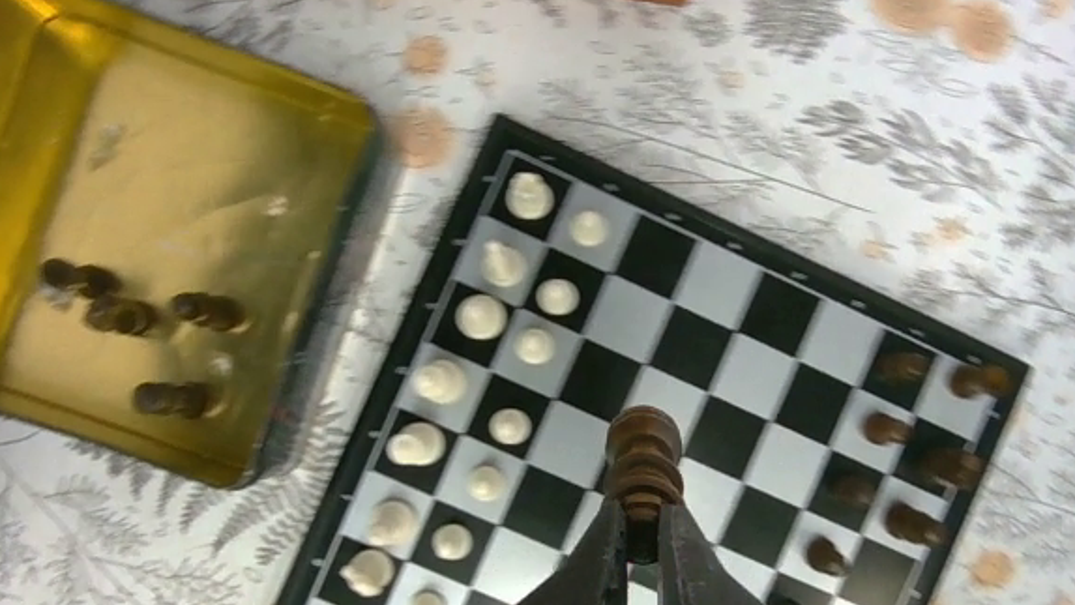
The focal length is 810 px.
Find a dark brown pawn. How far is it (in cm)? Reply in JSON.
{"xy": [909, 525], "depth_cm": 37.8}
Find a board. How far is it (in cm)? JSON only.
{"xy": [716, 330], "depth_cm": 37.7}
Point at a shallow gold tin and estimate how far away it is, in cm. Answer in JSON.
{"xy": [115, 147], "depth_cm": 36.3}
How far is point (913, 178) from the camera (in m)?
0.401
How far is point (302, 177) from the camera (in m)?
0.371
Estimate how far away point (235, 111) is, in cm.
36.7
